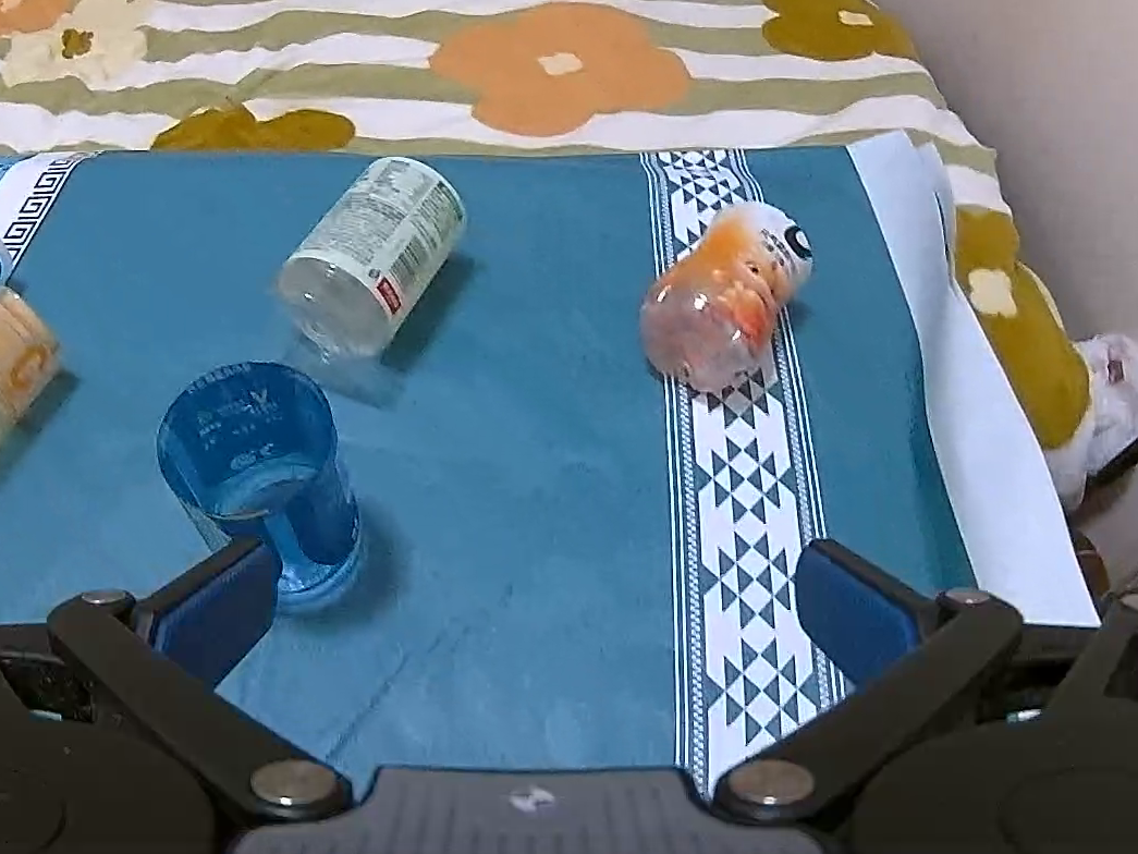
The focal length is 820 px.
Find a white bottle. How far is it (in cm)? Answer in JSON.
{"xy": [368, 261], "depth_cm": 35.7}
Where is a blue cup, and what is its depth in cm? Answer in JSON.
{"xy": [247, 458], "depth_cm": 30.7}
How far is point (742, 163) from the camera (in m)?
0.512
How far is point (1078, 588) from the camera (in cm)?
25.3
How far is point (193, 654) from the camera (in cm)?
10.0
